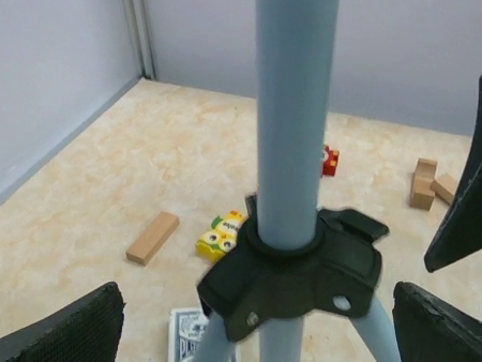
Operator: is the claw on the right of the yellow owl block near <217, 240>?
(1) No (2) Yes
Robot: (2)
Operator: Looking at this image, would you say the gripper sits to the right of the wooden block near <145, 247>?
(1) No (2) Yes
Robot: (2)
Operator: Would the fingertips move past the yellow owl block near <217, 240> with the gripper advancing 20 inches?
(1) Yes (2) No
Robot: (1)
